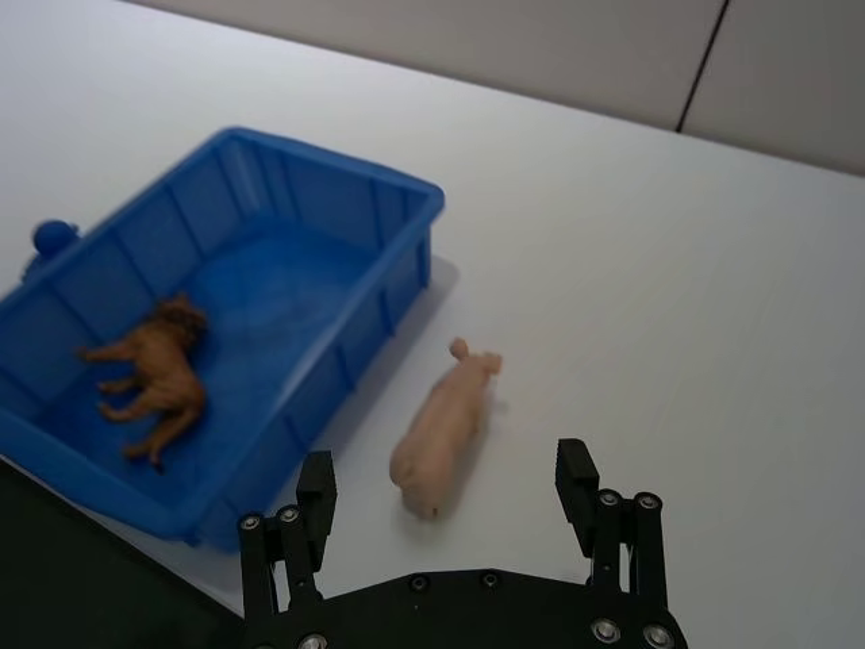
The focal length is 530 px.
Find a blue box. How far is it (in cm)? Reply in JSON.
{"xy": [292, 239], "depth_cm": 40.6}
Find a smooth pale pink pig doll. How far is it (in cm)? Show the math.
Pixel: (446, 425)
Opposite edges: (406, 504), (474, 355)
Apparent size = √((474 − 406)² + (504 − 355)²) = 164 px
Actual size ≈ 8.8 cm
Depth = focal length × actual size / apparent size = 530 × 8.8 / 164 = 28.4 cm
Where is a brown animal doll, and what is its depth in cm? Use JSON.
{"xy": [157, 345], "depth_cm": 31.6}
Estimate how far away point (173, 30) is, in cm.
63.6
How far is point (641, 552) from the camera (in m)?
0.14
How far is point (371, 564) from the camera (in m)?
0.27
